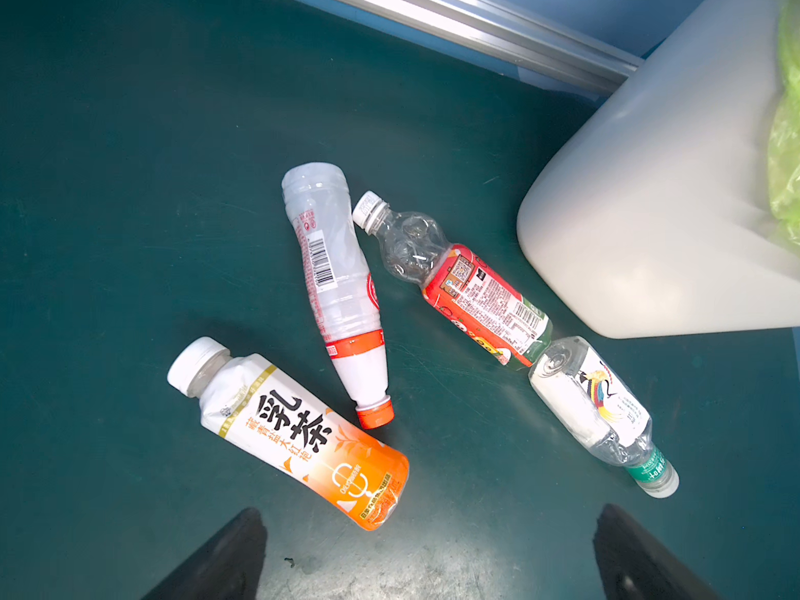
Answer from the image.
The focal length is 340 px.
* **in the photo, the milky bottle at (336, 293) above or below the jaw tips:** above
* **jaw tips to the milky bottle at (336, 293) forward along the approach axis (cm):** 18.8
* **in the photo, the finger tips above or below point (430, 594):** above
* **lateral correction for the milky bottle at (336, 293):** left
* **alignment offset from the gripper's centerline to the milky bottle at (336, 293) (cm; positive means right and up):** [-7.0, -2.1]
